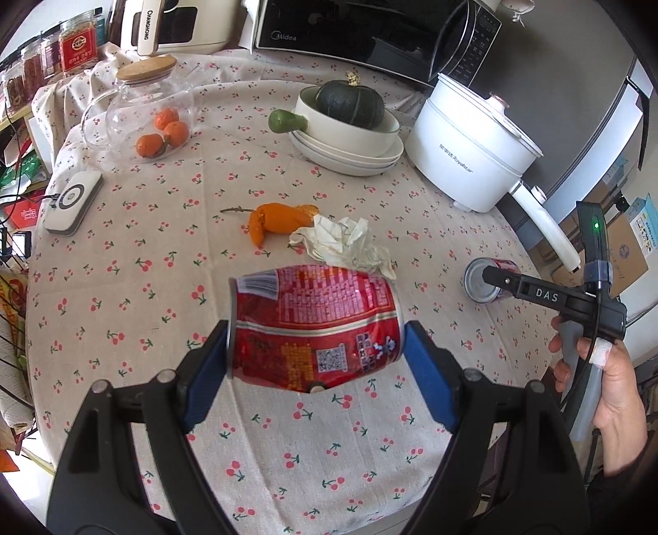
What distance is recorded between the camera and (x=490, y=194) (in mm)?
345

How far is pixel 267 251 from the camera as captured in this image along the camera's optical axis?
0.794ft

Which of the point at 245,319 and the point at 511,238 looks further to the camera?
the point at 511,238

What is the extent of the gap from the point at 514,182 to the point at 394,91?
1.017ft

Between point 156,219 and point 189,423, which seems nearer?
point 189,423

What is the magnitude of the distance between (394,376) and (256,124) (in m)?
0.40

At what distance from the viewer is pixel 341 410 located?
179mm

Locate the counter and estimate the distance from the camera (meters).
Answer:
[123,255], 0.193 meters

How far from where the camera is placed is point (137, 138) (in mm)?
280

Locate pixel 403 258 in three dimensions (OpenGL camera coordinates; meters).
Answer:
(0.097, 0.000, -0.277)

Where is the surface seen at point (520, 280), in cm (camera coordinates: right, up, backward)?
(16.8, -1.8, -16.0)

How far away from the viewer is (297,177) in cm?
31.1

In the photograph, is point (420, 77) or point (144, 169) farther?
point (420, 77)

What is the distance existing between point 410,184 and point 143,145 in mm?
390

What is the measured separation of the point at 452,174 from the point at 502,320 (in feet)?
0.76

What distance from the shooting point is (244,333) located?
94 millimetres

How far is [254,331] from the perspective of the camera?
9.6 cm

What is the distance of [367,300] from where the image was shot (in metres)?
0.11

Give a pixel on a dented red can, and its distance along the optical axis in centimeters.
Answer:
(314,325), 10.7 centimeters
